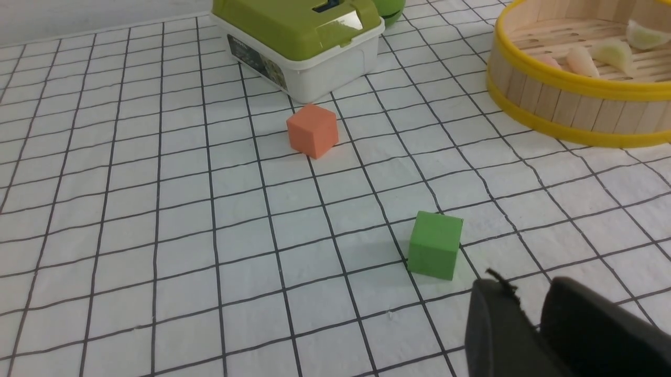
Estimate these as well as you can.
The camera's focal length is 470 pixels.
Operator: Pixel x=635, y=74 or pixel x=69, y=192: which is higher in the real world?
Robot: pixel x=635, y=74
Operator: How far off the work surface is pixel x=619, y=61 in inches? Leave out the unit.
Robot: 1.4
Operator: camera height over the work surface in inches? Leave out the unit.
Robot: 11.8
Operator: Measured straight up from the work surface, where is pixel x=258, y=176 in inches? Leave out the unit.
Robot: 0.0
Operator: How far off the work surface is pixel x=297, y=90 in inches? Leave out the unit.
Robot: 0.7
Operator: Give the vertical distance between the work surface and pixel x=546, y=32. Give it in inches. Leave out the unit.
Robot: 1.1
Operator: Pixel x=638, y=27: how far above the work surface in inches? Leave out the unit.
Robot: 1.6
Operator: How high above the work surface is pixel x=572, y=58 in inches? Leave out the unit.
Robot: 1.5
